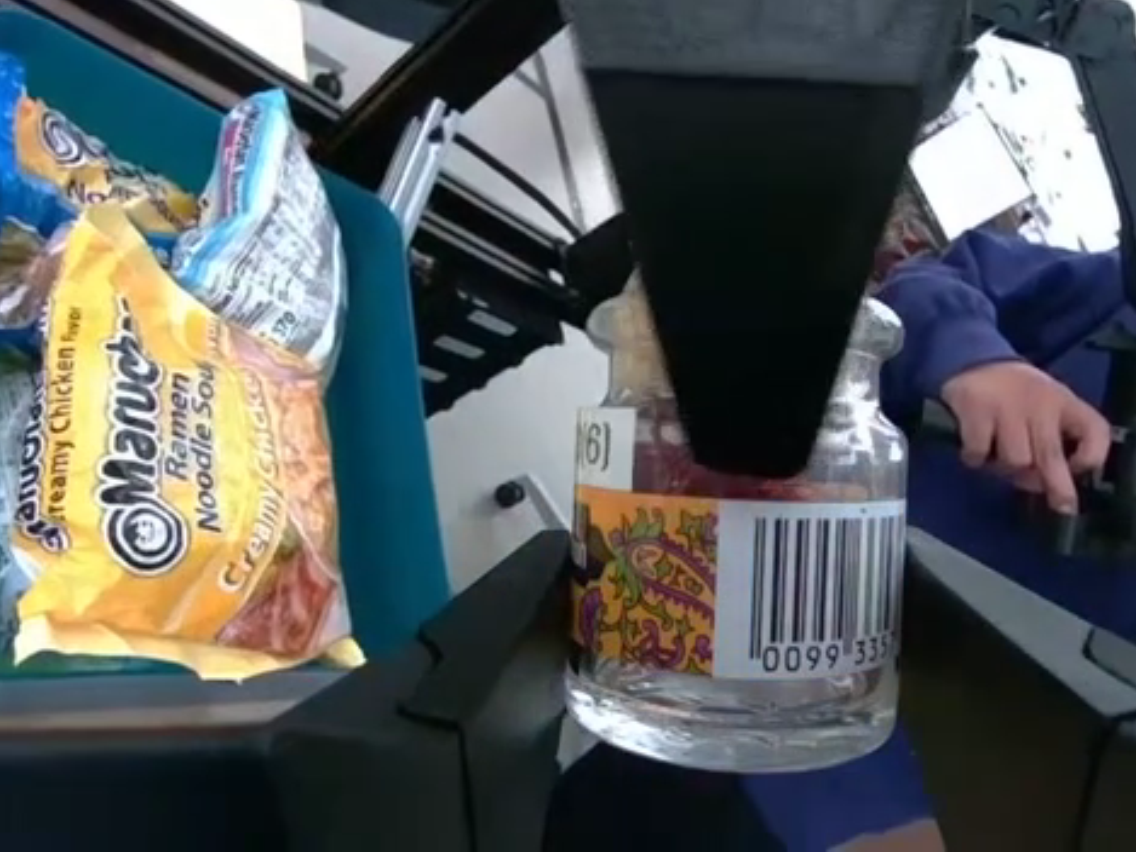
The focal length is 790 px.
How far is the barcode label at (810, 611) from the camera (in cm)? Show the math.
True size ≈ 1.8 cm
Opposite edges: (810, 504), (810, 676)
Size in the image = 676 − 504 = 172 px
Depth = focal length × true size / size in the image = 790 × 1.8 / 172 = 8.3 cm
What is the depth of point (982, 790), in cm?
7.5
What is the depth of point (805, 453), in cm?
7.7
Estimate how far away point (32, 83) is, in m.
0.297
